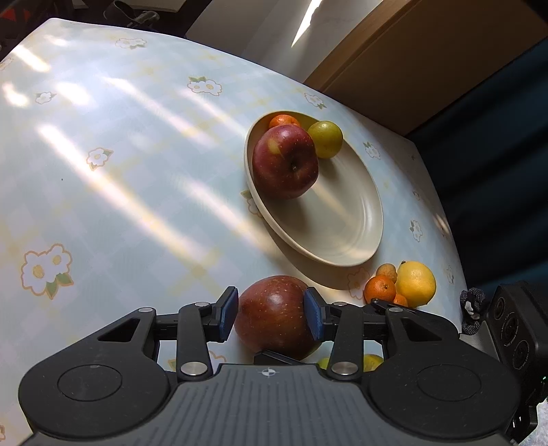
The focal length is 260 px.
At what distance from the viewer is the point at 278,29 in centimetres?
62.7

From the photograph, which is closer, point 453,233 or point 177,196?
point 177,196

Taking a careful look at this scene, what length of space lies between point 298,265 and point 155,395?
0.659ft

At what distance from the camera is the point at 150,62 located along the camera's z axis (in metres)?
0.237

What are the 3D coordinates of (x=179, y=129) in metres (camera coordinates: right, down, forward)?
(-0.089, -0.099, 0.225)

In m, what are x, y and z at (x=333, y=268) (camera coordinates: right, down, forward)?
(0.067, 0.039, 0.263)

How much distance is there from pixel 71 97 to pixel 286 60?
573 mm

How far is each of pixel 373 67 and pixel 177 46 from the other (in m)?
0.351

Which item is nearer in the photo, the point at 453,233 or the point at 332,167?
the point at 332,167

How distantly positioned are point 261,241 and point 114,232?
12.6 centimetres

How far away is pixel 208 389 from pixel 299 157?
0.191 meters

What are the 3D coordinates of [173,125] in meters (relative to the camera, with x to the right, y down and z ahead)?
(-0.095, -0.104, 0.224)

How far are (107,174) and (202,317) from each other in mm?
152

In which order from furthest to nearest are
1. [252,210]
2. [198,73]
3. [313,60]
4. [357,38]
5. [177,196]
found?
1. [313,60]
2. [357,38]
3. [198,73]
4. [252,210]
5. [177,196]

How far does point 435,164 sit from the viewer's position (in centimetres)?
58.8

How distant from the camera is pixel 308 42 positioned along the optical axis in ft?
1.623

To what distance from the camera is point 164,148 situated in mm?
210

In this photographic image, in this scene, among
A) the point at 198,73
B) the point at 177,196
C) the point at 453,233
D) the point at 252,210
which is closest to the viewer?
the point at 177,196

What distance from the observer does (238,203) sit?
0.756 feet

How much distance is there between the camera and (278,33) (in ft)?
2.048

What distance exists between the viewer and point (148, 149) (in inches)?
7.90

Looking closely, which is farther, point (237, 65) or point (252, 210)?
point (237, 65)

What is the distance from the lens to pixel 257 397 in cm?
5.0
